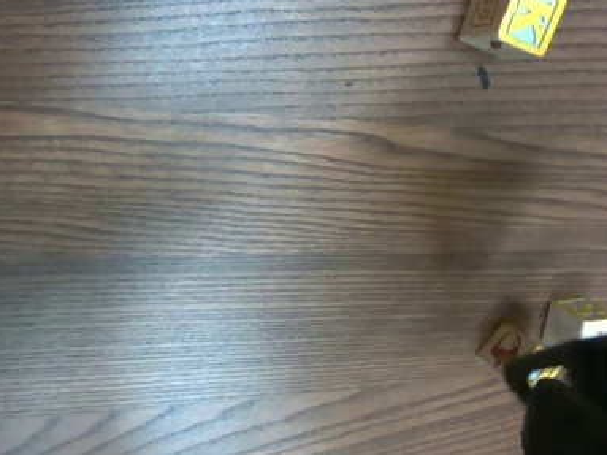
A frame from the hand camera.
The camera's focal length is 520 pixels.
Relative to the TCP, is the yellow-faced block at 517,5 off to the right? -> yep
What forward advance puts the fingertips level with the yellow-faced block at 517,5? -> roughly 0.184 metres
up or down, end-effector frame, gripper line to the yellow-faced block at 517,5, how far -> 0.059 metres up
